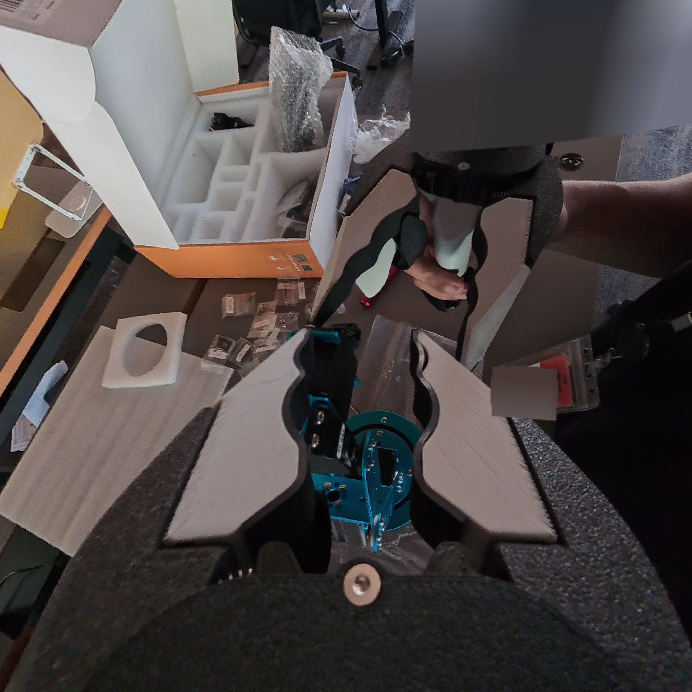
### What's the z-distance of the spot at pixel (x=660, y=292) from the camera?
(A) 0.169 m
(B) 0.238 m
B

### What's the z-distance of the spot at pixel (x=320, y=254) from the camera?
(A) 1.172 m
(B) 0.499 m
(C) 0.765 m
B

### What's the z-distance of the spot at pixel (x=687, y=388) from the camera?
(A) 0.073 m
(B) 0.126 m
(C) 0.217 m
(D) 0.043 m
C

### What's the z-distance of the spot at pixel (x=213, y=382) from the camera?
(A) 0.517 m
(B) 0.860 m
A

